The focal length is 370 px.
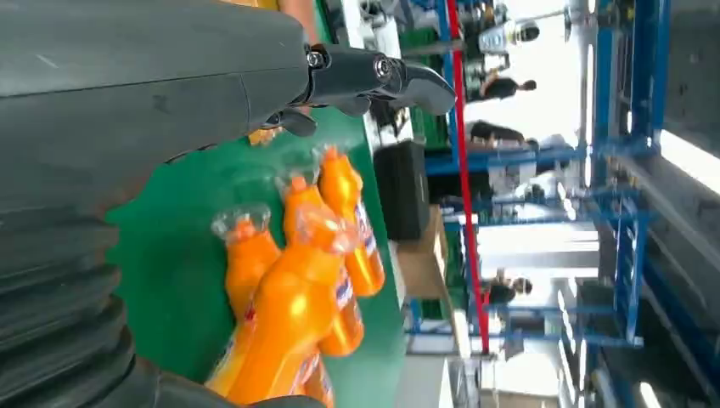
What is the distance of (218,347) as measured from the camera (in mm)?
381
